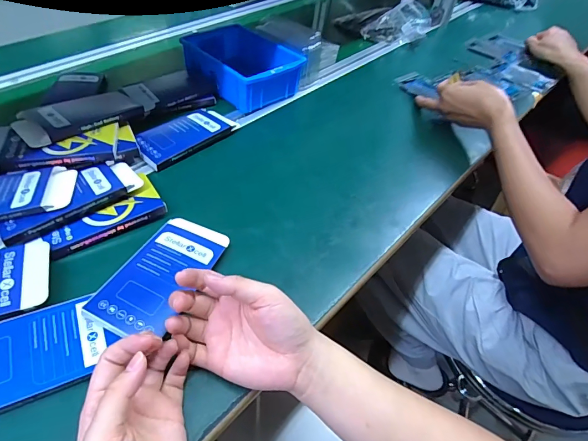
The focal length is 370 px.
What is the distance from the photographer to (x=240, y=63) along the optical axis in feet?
2.398

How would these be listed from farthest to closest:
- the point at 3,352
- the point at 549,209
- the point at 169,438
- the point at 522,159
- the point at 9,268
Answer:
the point at 522,159 > the point at 549,209 > the point at 9,268 > the point at 3,352 > the point at 169,438

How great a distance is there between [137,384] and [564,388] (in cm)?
63.1

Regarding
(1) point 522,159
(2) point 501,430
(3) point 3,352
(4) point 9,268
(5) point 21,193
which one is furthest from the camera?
(2) point 501,430

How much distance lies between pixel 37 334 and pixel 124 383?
13.6 cm

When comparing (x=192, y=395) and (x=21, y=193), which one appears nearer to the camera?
(x=192, y=395)

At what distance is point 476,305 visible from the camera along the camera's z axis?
2.137ft

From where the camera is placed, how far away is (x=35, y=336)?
307mm

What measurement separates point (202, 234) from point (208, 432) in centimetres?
20.1

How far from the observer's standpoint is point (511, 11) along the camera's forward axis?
1098mm

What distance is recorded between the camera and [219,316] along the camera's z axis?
324 mm

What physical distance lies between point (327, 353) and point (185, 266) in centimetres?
16.5

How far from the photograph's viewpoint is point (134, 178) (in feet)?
1.421

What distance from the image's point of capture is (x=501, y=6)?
1.107 meters

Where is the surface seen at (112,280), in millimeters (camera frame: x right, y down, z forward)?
(-176, 57, 342)

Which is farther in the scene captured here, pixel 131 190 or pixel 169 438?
pixel 131 190

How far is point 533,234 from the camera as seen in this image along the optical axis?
0.477 metres

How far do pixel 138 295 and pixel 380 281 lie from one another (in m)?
0.631

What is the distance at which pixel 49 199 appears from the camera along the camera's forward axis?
37.6cm

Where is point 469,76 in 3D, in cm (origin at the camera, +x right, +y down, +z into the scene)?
(34.3, -28.6, 76.9)

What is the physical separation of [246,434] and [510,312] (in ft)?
1.486

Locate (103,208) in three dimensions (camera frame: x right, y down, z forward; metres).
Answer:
(-0.223, -0.014, 0.414)

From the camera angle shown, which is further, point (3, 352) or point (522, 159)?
point (522, 159)
